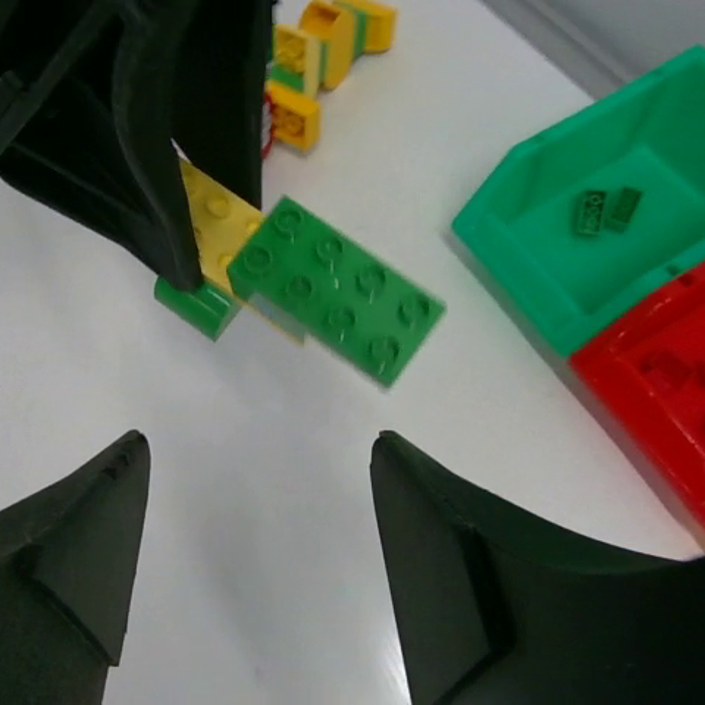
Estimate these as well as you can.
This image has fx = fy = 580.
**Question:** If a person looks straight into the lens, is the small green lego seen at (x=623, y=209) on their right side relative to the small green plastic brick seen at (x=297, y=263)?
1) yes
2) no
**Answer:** 2) no

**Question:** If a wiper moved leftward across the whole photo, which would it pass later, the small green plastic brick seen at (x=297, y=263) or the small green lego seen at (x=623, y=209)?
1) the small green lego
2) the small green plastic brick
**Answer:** 2) the small green plastic brick

